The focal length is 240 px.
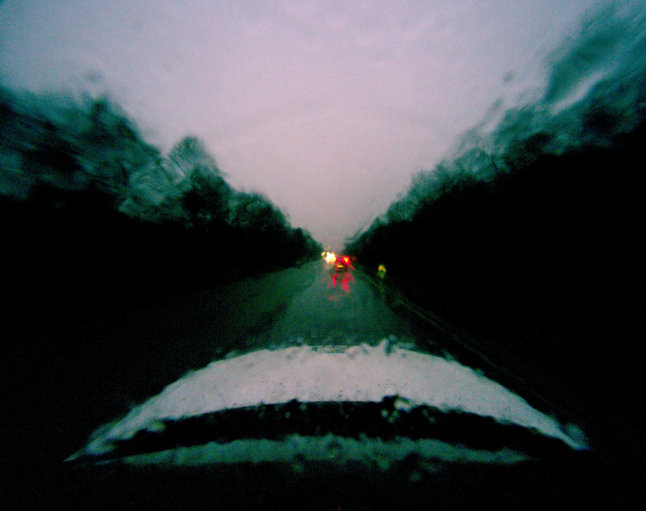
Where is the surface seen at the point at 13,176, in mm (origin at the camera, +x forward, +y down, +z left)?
(7251, -2284, 9432)

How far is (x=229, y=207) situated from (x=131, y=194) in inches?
509

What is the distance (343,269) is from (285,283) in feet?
35.7

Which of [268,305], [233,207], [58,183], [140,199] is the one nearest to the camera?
[268,305]

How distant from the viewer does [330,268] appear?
22.9 metres

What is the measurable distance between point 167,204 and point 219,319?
13088 millimetres

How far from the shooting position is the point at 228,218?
990 inches

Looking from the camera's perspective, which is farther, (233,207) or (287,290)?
(233,207)

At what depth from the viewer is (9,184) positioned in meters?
7.17

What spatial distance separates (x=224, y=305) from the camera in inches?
285

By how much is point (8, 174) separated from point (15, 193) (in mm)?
1004

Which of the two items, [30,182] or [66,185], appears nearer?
[30,182]

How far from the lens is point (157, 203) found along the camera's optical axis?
605 inches

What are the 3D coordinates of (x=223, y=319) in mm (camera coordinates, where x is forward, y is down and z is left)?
(5919, 1582, 2539)

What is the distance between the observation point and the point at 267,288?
36.3ft

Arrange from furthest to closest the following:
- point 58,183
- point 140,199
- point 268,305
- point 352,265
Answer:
point 352,265
point 140,199
point 58,183
point 268,305

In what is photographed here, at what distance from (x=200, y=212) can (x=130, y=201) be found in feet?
26.5

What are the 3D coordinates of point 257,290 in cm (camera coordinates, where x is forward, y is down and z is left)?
(1079, 159, 315)

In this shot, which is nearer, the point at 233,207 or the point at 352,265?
the point at 352,265

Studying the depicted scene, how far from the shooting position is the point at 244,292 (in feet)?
32.5

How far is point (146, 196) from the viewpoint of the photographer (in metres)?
13.2

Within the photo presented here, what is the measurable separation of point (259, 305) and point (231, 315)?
133 centimetres

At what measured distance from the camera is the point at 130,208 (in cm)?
1241
